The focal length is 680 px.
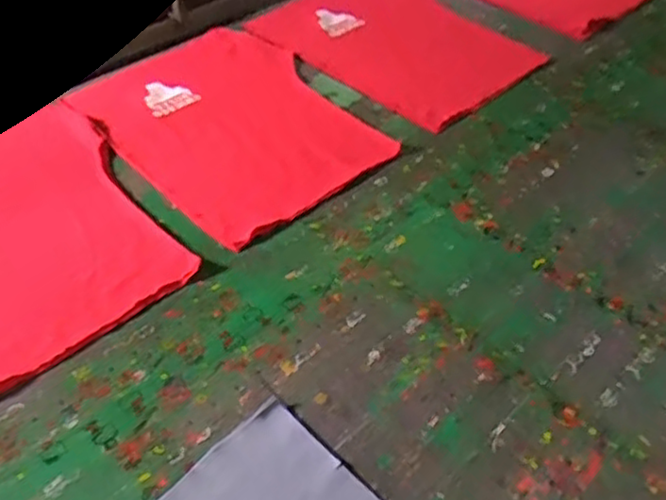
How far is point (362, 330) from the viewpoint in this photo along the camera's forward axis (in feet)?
2.46

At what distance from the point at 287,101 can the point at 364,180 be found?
0.667 ft

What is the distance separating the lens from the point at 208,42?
1.14 metres

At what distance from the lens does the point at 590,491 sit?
24.18 inches

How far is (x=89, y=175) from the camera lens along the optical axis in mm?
928

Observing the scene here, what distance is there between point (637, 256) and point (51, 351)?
682 mm

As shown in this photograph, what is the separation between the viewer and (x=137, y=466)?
0.64 metres

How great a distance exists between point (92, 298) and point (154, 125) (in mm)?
324

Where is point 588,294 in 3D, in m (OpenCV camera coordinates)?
(0.294, 0.052, 0.780)

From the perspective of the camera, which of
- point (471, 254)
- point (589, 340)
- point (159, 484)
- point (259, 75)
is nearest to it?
point (159, 484)

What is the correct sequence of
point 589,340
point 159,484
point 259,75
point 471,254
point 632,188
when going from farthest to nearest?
1. point 259,75
2. point 632,188
3. point 471,254
4. point 589,340
5. point 159,484

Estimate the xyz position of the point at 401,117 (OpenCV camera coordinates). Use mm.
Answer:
(103, -200, 1022)

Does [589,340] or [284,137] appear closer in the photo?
[589,340]

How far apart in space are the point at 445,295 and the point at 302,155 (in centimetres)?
30.3

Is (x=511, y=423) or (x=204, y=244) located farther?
(x=204, y=244)

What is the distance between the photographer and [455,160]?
3.092ft

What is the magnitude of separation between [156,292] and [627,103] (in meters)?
0.76

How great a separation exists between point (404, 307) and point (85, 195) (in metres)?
0.45

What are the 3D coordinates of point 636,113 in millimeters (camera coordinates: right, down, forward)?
(456, -205, 1018)

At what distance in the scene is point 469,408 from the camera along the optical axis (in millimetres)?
672

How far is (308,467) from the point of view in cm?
63.3

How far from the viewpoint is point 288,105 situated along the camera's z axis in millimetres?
1028

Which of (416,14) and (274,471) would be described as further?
(416,14)
